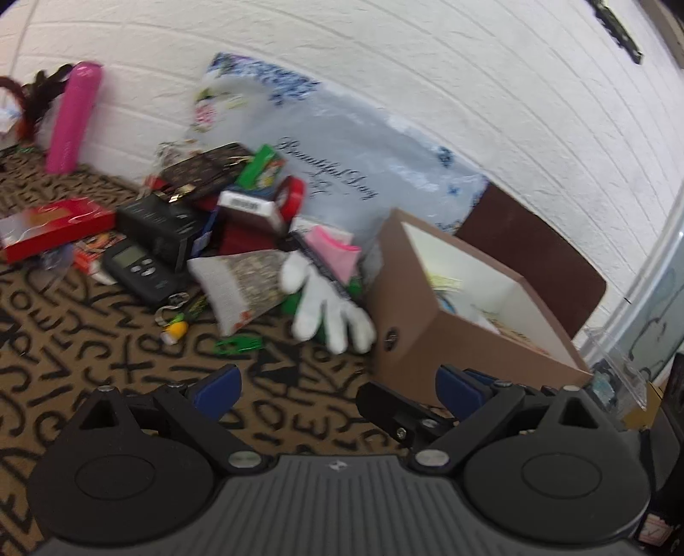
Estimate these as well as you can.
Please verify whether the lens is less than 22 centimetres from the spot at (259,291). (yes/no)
no
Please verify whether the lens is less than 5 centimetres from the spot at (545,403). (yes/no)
no
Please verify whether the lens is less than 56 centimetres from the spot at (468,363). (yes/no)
yes
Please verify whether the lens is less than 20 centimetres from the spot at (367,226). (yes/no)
no
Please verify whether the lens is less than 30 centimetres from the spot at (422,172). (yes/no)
no
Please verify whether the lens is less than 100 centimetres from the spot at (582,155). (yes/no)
yes
